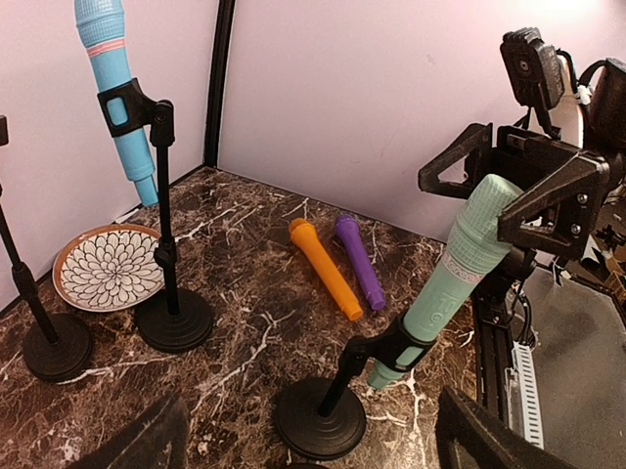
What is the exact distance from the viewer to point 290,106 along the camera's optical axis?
2.588ft

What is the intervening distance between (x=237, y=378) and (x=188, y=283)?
18.6 centimetres

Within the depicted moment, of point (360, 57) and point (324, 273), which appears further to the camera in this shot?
point (360, 57)

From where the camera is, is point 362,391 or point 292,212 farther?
point 292,212

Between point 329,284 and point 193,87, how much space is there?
1.869 feet

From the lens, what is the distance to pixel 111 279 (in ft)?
1.544

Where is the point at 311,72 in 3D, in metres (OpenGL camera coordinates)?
(0.016, 0.385, -0.729)

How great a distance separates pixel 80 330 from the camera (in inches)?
14.76

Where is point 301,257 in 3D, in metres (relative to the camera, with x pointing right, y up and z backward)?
(-0.005, -0.040, -0.623)

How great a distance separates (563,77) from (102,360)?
557 mm

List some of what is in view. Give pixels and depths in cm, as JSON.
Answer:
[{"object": "green microphone", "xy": [444, 284], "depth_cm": 20.3}]

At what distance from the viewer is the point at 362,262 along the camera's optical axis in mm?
596

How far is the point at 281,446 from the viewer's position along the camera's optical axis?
1.092 ft

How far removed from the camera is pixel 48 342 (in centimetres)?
34.0

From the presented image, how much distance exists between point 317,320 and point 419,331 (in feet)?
0.943

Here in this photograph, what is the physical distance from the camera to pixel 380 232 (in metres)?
0.744

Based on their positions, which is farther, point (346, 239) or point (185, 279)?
point (346, 239)

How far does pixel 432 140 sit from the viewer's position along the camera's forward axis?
71.7cm
